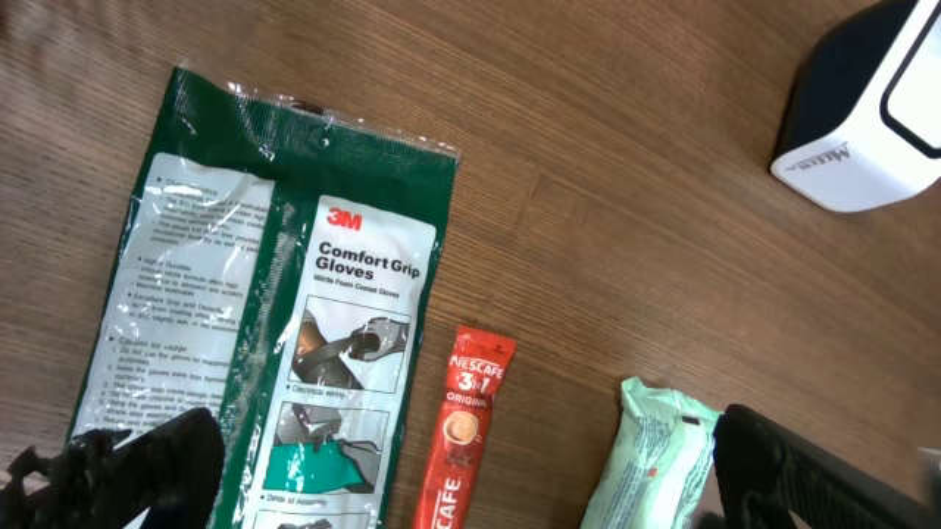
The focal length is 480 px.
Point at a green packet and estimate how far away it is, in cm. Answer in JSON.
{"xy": [283, 237], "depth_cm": 21.2}
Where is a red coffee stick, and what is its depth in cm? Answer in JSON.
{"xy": [478, 362], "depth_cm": 24.6}
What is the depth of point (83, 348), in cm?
19.7
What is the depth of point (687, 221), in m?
0.310
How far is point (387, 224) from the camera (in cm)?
23.2
